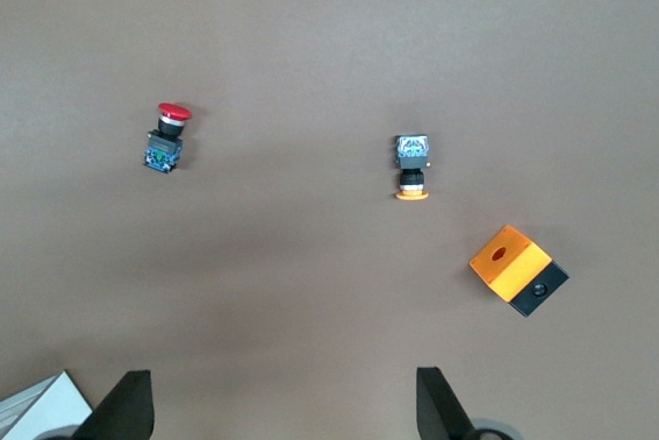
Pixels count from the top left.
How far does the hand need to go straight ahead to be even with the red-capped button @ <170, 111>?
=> 38.2 cm
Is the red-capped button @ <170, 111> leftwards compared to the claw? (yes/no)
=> yes
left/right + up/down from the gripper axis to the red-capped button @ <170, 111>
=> left 15.5 cm, up 13.5 cm
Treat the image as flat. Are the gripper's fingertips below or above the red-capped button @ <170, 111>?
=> below
